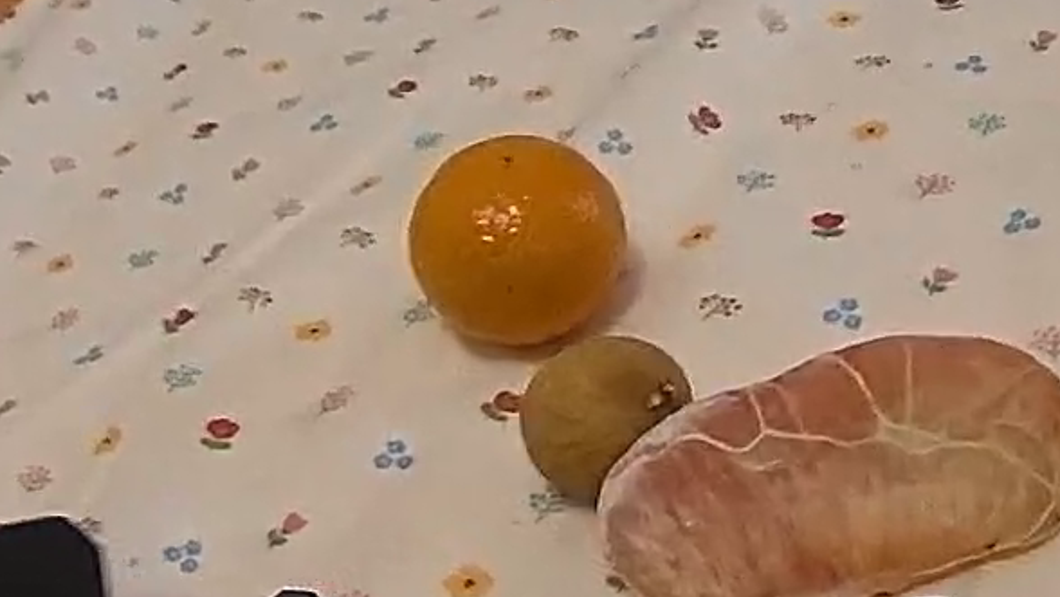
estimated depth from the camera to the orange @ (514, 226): 0.23 m
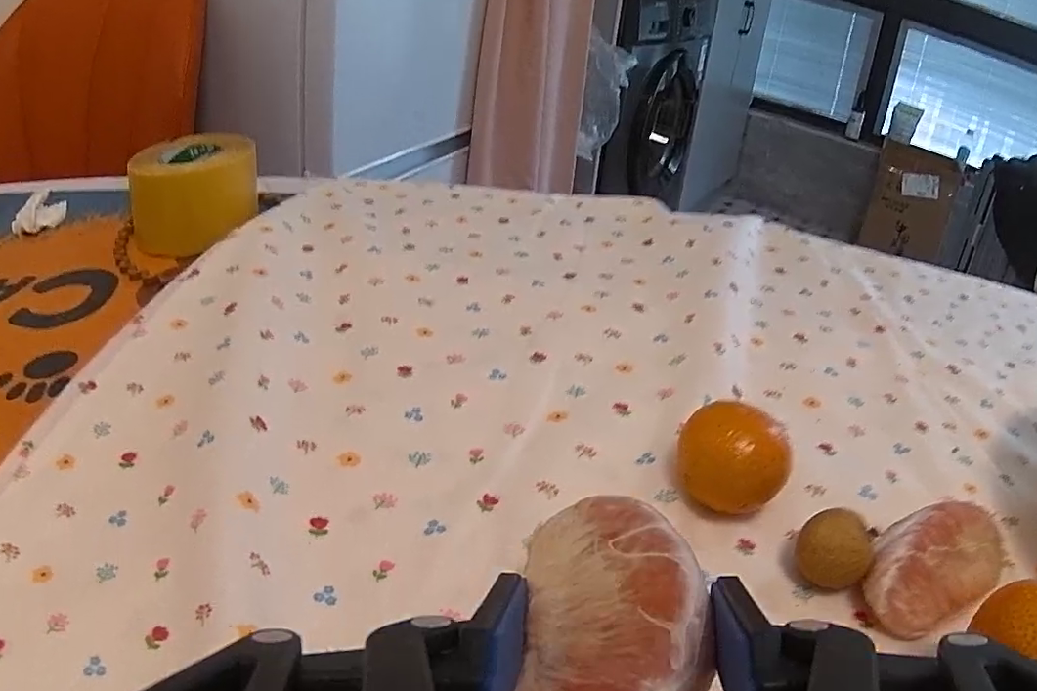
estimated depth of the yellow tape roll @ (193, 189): 0.33 m
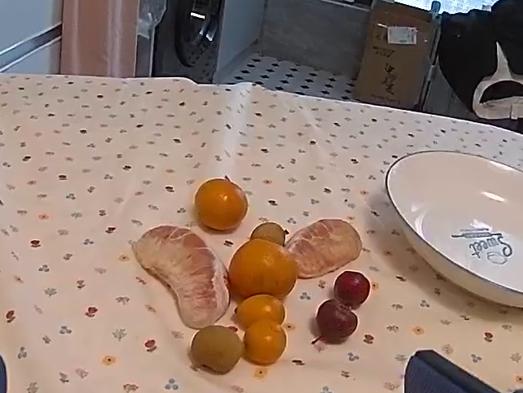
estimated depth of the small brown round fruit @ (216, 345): 0.33 m
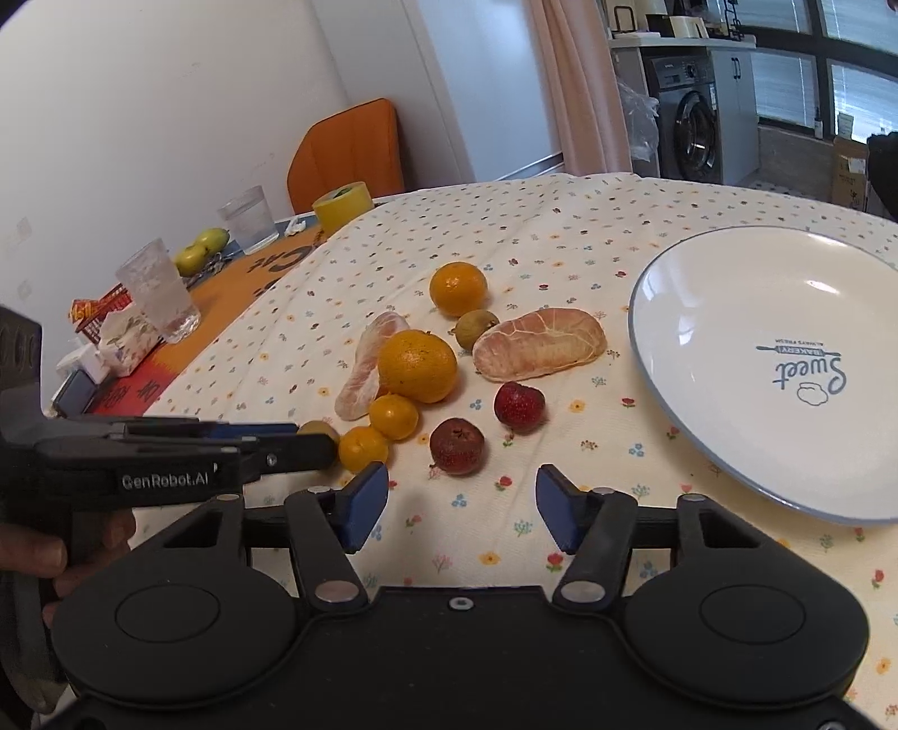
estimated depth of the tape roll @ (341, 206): 0.50 m
